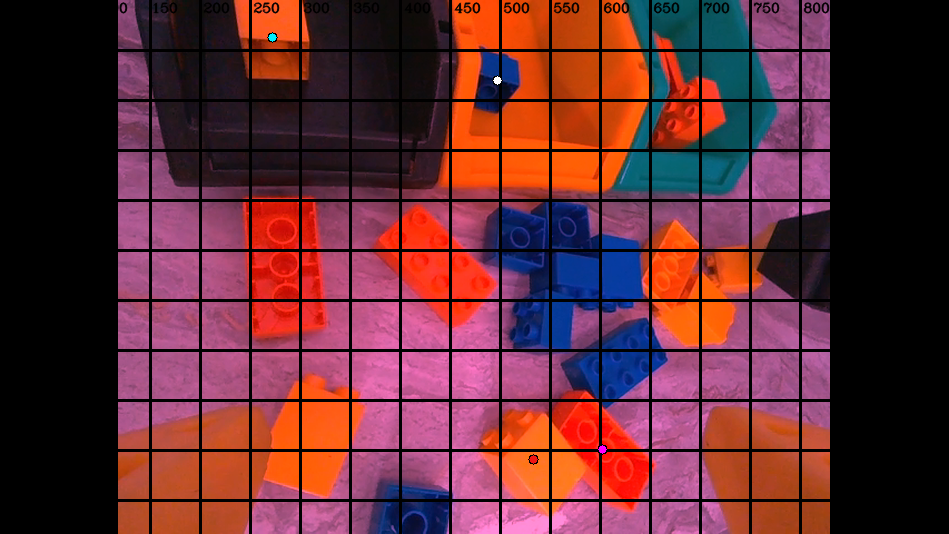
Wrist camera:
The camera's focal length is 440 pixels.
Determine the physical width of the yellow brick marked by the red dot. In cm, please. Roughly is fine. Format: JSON {"value_cm": 5}
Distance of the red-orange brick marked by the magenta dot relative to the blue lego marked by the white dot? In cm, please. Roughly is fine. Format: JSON {"value_cm": 23}
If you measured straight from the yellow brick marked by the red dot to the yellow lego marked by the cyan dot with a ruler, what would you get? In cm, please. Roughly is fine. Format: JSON {"value_cm": 24}
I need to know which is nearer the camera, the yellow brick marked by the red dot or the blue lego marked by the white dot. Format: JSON {"value": "yellow brick"}
